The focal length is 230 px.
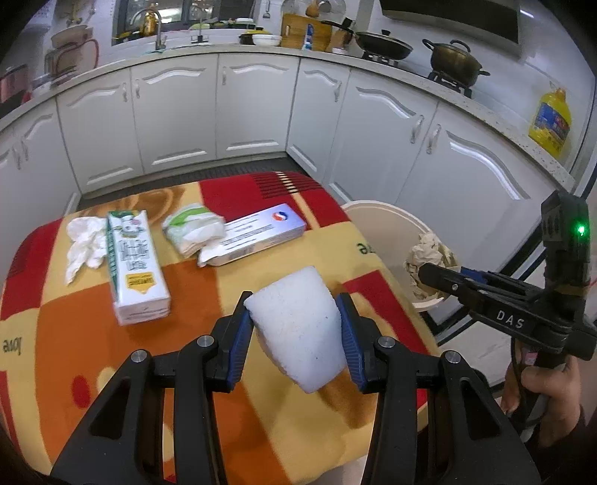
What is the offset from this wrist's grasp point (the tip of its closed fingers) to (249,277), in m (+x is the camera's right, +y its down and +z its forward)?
(-0.047, -0.002, 0.097)

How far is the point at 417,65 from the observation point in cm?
90.2

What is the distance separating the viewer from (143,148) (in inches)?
38.91

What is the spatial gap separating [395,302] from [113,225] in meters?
0.310

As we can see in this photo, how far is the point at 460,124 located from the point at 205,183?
2.230 feet

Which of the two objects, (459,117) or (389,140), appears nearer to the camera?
(459,117)

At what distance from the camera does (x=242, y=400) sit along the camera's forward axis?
148 millimetres

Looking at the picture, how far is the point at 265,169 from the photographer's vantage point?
1372 mm

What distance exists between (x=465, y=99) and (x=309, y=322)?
696mm

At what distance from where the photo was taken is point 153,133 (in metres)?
0.965

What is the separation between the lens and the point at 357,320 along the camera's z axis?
0.301 feet

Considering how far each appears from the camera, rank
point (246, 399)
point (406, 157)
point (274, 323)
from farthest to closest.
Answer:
1. point (406, 157)
2. point (246, 399)
3. point (274, 323)

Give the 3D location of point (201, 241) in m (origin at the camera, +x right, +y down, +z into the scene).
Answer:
(-0.091, -0.002, 0.211)

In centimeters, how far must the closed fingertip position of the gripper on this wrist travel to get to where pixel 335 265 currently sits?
13.4

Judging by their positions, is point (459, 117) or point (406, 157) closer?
point (459, 117)

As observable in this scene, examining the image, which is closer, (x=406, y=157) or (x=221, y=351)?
(x=221, y=351)

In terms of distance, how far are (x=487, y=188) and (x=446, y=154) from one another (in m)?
0.165

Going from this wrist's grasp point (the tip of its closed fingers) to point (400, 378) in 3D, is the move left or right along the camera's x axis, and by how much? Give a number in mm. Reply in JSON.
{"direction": "right", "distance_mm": 32}

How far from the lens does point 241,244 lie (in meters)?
0.228

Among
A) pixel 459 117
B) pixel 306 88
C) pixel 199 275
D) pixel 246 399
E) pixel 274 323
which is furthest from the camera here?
pixel 306 88

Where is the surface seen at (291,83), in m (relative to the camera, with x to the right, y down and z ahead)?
(-0.020, -0.946, 1.118)

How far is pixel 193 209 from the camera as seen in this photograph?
0.236 meters

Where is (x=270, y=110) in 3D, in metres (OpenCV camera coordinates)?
(-0.147, -0.798, 1.205)

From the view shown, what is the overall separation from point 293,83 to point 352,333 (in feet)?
4.684

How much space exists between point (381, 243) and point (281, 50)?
3.802 feet

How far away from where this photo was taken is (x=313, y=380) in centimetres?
9.2

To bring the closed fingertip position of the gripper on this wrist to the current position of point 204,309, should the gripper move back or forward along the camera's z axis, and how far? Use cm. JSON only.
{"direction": "forward", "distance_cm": 6.6}
